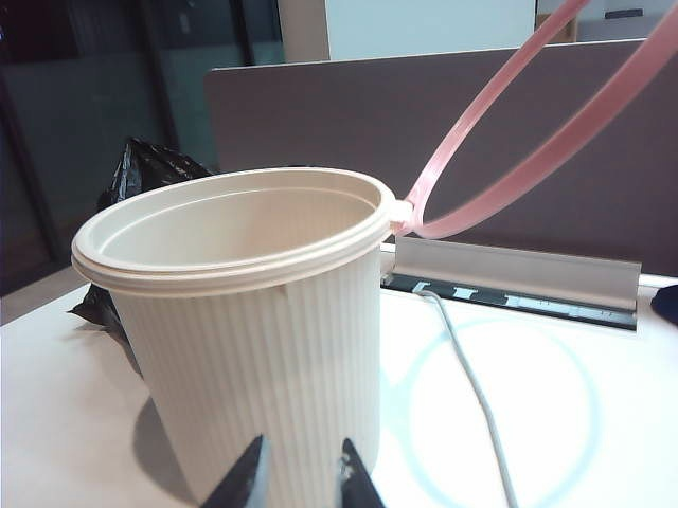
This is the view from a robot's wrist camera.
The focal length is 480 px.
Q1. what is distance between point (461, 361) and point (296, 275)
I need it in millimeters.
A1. 370 millimeters

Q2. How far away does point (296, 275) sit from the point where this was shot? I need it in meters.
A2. 0.29 meters

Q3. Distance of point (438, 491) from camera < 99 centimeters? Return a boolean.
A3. True

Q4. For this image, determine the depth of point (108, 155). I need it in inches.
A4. 123 inches

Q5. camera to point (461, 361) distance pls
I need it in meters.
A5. 0.59 meters

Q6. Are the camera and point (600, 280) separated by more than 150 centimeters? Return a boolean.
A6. False

